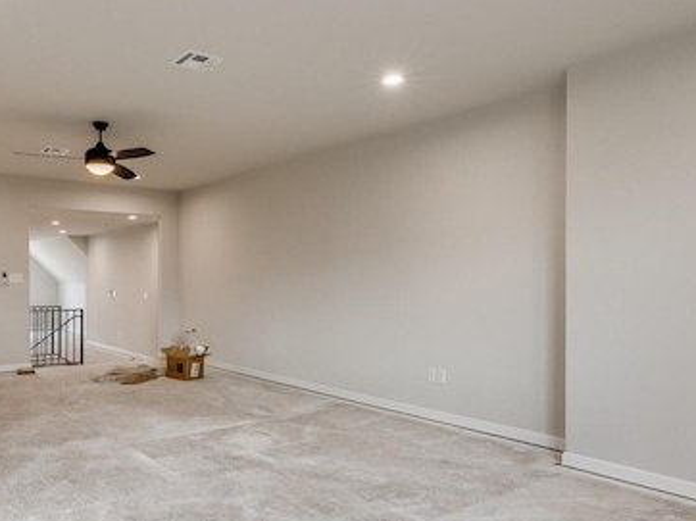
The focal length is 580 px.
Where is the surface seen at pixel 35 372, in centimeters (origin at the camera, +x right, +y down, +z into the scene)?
(-412, 147, 708)

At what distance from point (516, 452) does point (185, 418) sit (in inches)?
107

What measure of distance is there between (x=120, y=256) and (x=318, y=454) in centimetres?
720

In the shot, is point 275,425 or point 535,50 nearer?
point 535,50

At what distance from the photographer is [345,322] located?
6.12 metres

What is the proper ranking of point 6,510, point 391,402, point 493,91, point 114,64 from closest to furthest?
point 6,510, point 114,64, point 493,91, point 391,402

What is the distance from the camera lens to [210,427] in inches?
186

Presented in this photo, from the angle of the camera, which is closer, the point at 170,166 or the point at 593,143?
the point at 593,143

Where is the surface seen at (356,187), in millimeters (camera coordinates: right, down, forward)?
(50, -732, 6060)

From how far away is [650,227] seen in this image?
3835mm

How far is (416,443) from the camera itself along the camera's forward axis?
179 inches

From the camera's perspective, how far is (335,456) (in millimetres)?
4099

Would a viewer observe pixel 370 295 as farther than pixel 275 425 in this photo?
Yes

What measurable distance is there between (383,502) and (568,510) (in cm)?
98

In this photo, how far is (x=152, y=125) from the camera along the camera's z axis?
203 inches

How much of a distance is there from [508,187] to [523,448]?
6.51 ft

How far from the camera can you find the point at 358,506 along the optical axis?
320 cm

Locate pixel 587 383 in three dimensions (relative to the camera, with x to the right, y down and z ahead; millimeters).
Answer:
(1513, 808, 4046)

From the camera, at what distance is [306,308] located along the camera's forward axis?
21.6 ft

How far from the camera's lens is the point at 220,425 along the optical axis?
4814 millimetres

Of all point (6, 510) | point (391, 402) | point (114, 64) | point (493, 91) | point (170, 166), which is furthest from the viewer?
point (170, 166)

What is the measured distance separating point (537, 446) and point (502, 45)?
2821 mm

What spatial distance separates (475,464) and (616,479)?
82 cm
